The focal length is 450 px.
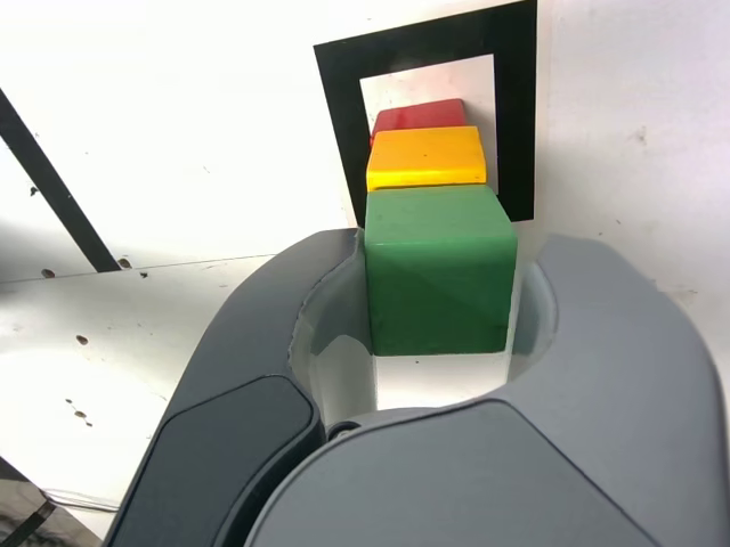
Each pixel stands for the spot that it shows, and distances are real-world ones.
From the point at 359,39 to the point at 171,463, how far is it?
19.2 cm

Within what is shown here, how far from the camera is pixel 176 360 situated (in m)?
0.357

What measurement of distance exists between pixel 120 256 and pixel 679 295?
1.158 ft

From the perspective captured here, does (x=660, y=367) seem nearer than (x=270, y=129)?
Yes

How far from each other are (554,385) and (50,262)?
0.346 meters

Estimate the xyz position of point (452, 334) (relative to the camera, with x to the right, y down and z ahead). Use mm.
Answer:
(25, 16, 121)

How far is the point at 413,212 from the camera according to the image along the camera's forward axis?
0.126m

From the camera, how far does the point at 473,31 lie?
19.2cm

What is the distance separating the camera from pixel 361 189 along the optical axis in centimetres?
24.5

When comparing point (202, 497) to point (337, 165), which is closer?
point (202, 497)

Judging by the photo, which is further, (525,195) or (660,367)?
(525,195)

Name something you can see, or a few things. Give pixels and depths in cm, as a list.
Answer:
- green cube (439, 268): 11.3 cm
- red cube (421, 114): 20.3 cm
- thin black strip (46, 184): 26.8 cm
- yellow cube (424, 157): 15.1 cm

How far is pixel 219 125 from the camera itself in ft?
0.761

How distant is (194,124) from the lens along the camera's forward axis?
0.765 feet

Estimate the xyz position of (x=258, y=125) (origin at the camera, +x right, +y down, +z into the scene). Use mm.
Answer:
(-53, -77, 230)

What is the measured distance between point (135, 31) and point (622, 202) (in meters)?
0.257

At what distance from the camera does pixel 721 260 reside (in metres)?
0.246

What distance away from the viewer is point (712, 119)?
20.2cm
